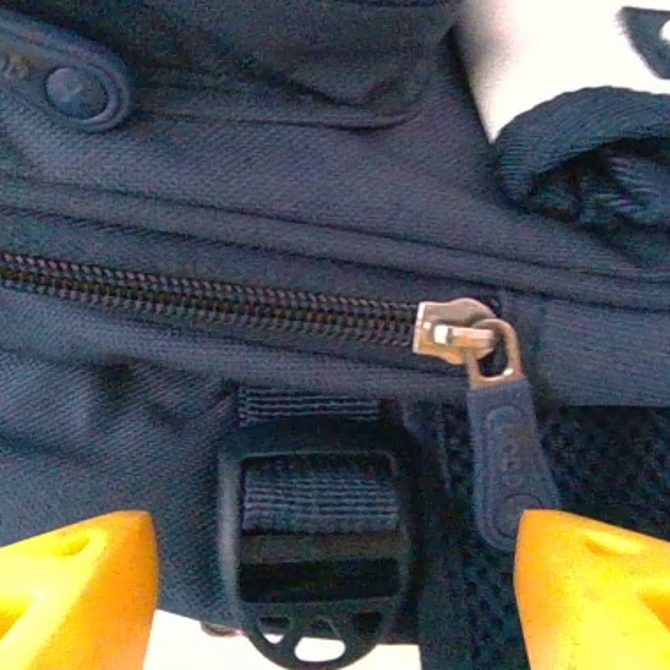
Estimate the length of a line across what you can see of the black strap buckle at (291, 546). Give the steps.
True size ≈ 3.2 cm
Opposite edges: (221, 546), (413, 546)
Apparent size = 413 - 221 = 192 px
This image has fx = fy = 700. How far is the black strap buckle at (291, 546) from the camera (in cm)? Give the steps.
Distance from the camera = focal length · true size / apparent size = 700 · 3.2 / 192 = 11.7 cm
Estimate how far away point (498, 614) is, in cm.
11.8
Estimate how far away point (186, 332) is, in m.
0.118
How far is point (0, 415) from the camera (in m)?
0.125
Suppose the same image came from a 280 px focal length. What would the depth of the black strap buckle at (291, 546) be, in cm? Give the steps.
Distance from the camera = focal length · true size / apparent size = 280 · 3.2 / 192 = 4.7 cm
